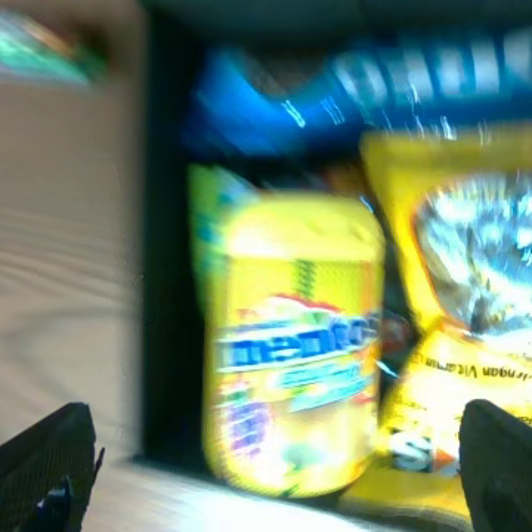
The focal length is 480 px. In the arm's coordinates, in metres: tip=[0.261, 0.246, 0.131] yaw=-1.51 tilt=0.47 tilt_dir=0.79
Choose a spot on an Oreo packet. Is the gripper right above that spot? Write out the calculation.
Oreo packet: at (285, 102)
Spot straight below the gripper: (328, 363)
Gap right in the picture: about -0.028 m
Gap up in the picture: about 0.090 m
Picture right, in the arm's axes = (cos(yaw), sin(yaw)) = (cos(-1.51), sin(-1.51)) = (0.061, -0.998)
Picture up, in the arm's axes = (-sin(yaw), cos(yaw)) = (0.998, 0.061)
Move = gap right * picture right + gap up * picture up = -0.028 * (0.061, -0.998) + 0.090 * (0.998, 0.061) = (0.088, 0.033) m
Goal = tip + move = (0.261, 0.246) + (0.088, 0.033) = (0.349, 0.279) m
Length of the move = sqrt(0.088^2 + 0.033^2) = 0.094 m
Lined up (within 0.02 m)? 0.094 >= 0.02, so no
